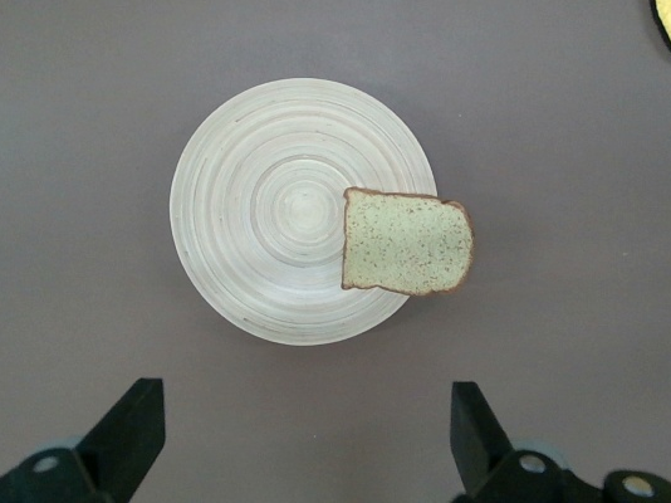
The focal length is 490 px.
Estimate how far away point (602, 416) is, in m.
0.60
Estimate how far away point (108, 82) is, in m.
0.56
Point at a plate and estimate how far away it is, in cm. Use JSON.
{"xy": [263, 215], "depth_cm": 57.1}
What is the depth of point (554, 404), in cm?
60.0
